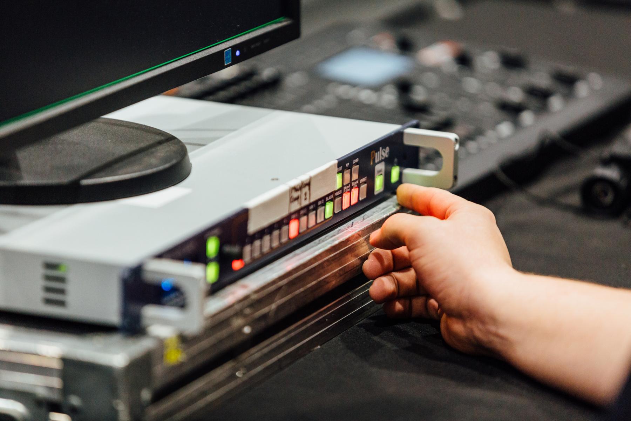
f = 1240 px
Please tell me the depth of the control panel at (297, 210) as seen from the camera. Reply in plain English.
0.888 meters from the camera.
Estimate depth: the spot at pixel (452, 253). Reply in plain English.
The camera is 0.869 meters from the spot at pixel (452, 253).
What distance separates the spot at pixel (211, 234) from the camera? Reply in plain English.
0.807 meters.
